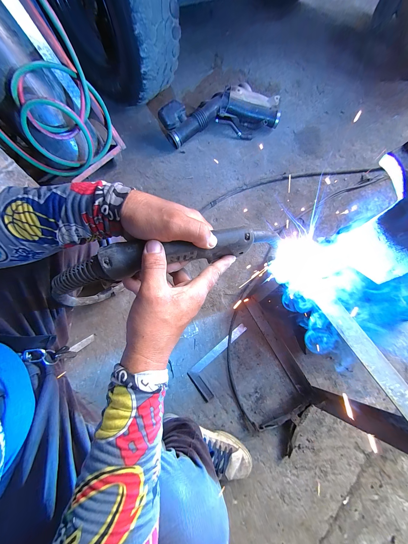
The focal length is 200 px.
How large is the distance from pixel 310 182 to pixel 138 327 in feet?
3.390

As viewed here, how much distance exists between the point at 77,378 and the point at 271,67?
75.03 inches

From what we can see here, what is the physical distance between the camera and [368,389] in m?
0.650

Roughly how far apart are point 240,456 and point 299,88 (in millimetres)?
1767

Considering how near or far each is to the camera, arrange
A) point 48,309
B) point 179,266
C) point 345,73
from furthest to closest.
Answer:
1. point 345,73
2. point 48,309
3. point 179,266

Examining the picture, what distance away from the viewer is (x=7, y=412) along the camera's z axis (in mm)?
267

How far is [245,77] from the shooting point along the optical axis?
1153 millimetres

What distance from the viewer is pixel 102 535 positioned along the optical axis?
0.460 feet

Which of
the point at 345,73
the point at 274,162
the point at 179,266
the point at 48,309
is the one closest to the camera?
the point at 179,266

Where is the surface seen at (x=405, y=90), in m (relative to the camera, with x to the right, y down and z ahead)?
(1.140, -1.026, 1.123)

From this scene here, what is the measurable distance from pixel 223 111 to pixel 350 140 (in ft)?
2.163

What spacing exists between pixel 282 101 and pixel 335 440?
1575 millimetres

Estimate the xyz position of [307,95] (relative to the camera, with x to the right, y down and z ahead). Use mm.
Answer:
(592, -1012, 1137)

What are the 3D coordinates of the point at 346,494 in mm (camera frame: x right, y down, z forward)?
(406, 635, 566)

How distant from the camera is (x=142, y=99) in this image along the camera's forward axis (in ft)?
3.288

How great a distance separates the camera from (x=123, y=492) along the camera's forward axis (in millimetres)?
152

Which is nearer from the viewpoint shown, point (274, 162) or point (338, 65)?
point (274, 162)

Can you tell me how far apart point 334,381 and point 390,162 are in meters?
0.673

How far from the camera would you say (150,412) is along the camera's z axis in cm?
17.3

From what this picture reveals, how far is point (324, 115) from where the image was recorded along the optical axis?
3.512ft

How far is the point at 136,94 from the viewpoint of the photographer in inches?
38.04

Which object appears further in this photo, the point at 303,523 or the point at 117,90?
the point at 117,90
